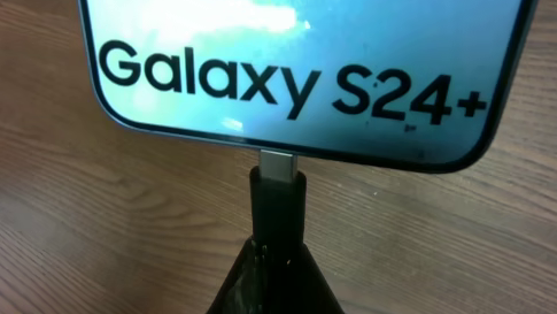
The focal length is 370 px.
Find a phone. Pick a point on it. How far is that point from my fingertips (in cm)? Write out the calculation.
Where the fingertips would meet: pixel (284, 261), depth ≈ 9.5 cm
Phone: pixel (308, 37), depth ≈ 6.0 cm
Forward = object depth − fingertip depth = 6.0 − 9.5 = -3.5 cm
Right of the fingertips ≈ 0.4 cm
Down from the fingertips ≈ -4.9 cm
Straight-line distance = √(forward² + right² + down²) = √((-3.5)² + 0.4² + (-4.9)²) = 6.0 cm
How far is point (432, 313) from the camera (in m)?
0.314
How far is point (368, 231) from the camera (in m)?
0.341
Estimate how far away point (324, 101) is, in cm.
6.4
